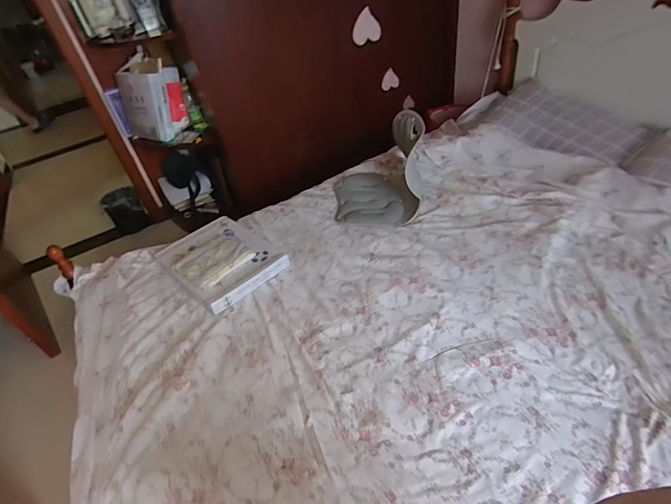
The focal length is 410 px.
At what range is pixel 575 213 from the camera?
1344mm

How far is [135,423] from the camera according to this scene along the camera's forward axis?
3.154ft

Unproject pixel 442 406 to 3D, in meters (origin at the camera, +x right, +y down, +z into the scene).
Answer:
(0.251, 0.363, 0.967)

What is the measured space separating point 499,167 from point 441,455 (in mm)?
1107

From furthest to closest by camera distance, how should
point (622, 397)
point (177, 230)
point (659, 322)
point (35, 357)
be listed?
point (177, 230) > point (35, 357) > point (659, 322) > point (622, 397)

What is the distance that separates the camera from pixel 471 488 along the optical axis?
837 mm

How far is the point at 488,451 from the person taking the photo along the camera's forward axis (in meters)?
0.88

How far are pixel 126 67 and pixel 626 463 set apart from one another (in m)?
2.40

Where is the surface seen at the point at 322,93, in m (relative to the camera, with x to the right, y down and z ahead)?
(-0.068, -0.801, 2.081)

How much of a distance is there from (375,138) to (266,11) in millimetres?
838

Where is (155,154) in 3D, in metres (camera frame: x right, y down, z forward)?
(-1.019, -0.551, 2.338)

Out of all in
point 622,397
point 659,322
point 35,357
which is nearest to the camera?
point 622,397

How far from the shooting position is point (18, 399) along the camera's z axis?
1.71 metres

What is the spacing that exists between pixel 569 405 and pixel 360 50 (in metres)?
1.83

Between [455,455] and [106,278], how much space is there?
3.900 feet

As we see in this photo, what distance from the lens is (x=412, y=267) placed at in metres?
1.27

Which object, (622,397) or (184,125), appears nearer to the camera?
(622,397)

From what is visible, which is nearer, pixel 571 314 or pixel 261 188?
pixel 571 314

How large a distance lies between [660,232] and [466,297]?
2.139 ft

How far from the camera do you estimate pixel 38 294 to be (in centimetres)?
217.9

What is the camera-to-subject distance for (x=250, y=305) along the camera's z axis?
4.120ft

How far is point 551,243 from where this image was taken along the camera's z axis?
4.219 ft

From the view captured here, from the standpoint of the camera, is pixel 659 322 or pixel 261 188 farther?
pixel 261 188
